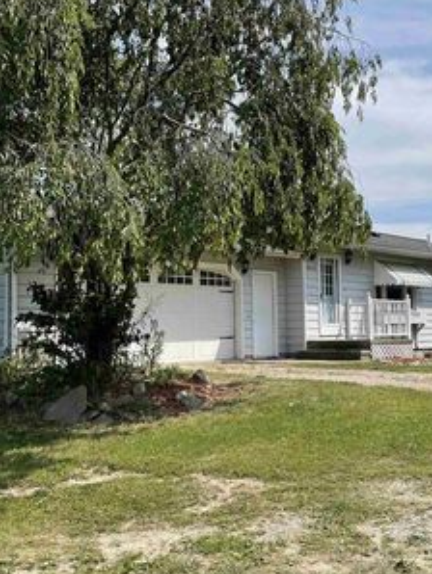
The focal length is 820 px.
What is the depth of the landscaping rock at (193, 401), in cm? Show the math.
Endpoints: (176, 400), (207, 400)
Physical size ≈ 41.9 cm
Size in the image = 207 − 176 = 31 px
Depth = focal length × physical size ÷ size in the image = 820 × 41.9 ÷ 31 = 1108.3 cm
